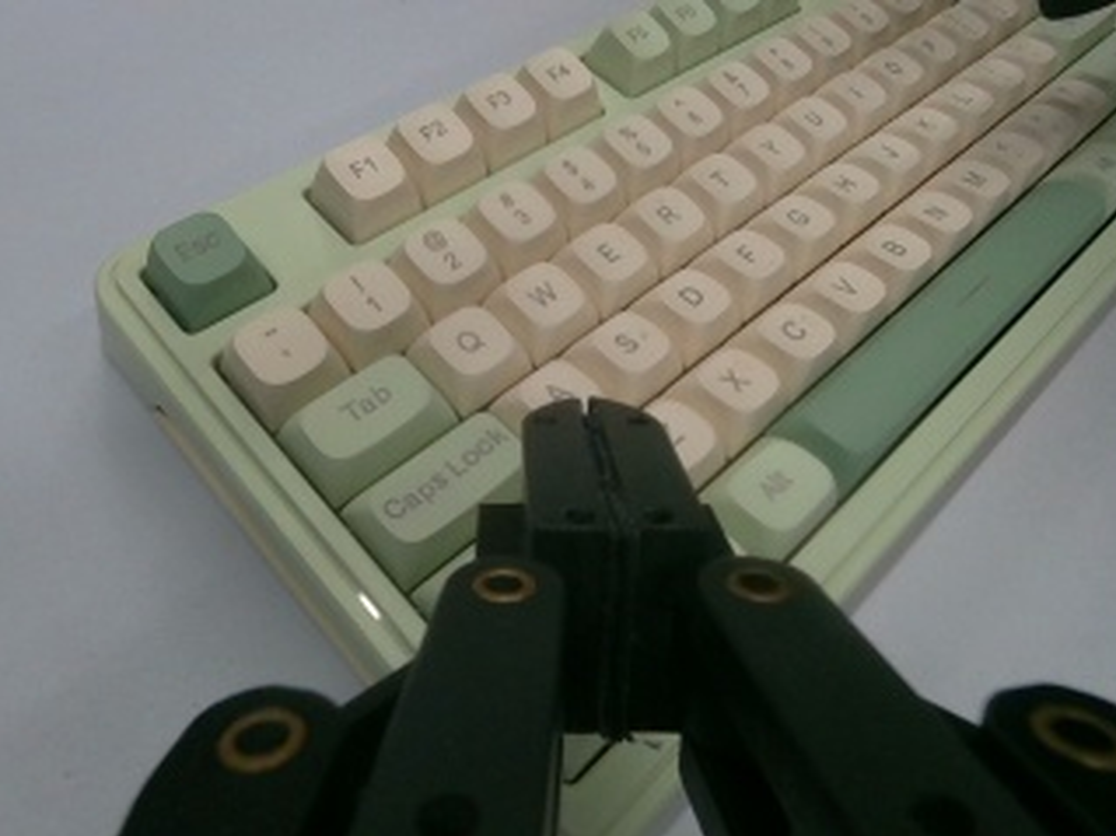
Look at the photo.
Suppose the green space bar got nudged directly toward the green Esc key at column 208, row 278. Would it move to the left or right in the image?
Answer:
left
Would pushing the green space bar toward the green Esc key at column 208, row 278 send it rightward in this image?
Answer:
no
